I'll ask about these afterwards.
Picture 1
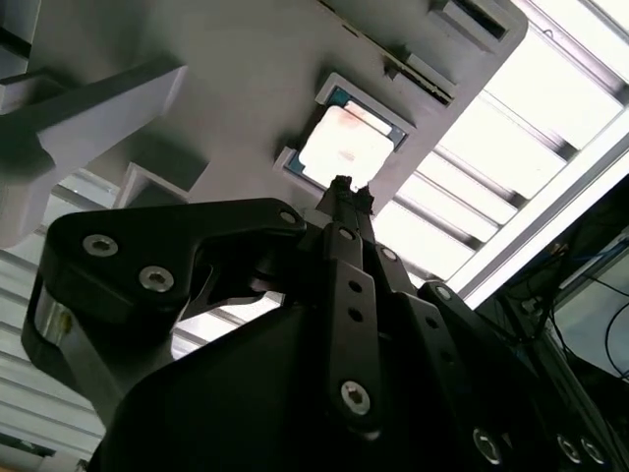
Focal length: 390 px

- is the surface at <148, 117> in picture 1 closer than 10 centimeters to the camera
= no
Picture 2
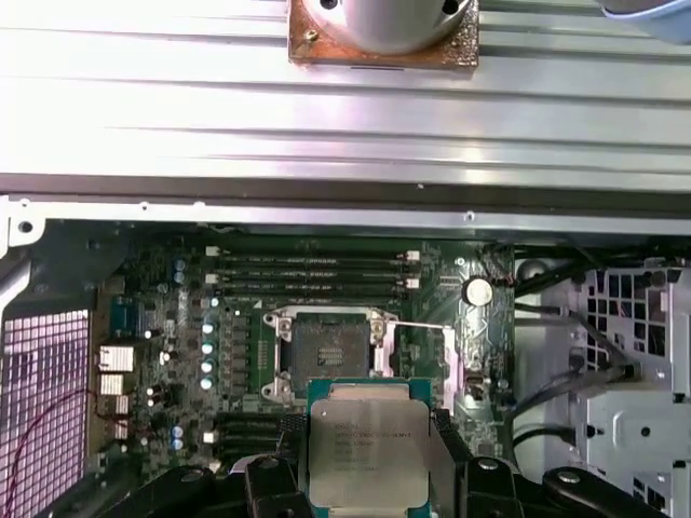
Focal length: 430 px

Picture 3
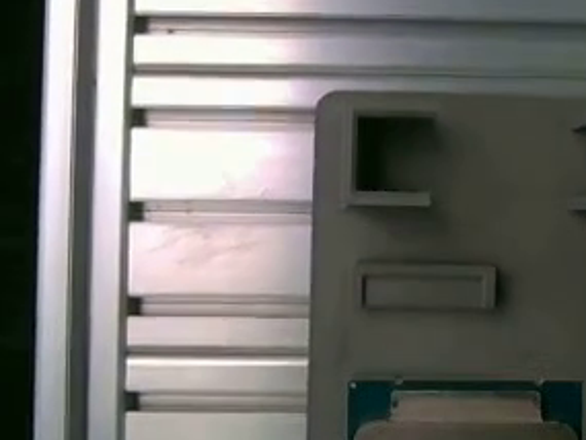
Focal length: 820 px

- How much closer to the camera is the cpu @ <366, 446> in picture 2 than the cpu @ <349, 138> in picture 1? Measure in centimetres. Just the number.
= 6.3
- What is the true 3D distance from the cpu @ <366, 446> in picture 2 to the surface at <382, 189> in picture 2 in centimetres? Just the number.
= 10.1
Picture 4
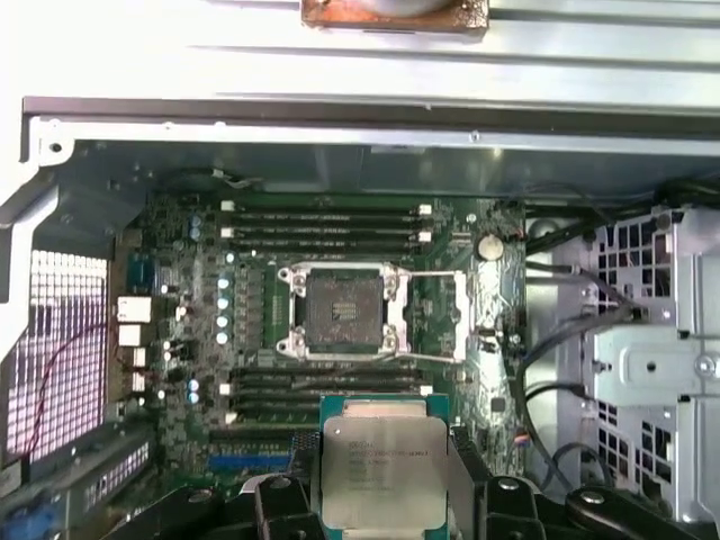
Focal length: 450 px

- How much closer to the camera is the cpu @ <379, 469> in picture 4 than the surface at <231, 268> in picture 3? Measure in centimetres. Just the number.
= 20.3
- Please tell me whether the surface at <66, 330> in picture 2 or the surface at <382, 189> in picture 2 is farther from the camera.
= surface at <66, 330> in picture 2
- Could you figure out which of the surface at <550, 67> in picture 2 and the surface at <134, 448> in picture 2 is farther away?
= surface at <550, 67> in picture 2
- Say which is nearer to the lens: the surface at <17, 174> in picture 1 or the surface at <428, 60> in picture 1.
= surface at <17, 174> in picture 1
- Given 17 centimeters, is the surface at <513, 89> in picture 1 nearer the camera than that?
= no
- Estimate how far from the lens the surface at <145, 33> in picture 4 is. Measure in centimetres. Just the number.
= 37.1
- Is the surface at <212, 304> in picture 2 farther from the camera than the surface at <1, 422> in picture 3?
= no
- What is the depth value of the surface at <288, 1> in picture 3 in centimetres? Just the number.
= 35.0
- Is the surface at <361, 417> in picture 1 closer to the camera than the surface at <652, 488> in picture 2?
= yes
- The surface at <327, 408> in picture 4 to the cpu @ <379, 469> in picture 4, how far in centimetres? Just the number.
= 2.7
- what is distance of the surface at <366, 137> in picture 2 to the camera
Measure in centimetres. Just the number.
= 35.9
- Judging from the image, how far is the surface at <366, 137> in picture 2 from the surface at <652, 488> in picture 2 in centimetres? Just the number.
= 31.8
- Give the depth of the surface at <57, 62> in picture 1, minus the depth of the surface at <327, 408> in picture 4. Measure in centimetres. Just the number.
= 5.8
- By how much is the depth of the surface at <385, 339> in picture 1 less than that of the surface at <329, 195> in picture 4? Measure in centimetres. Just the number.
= 25.5
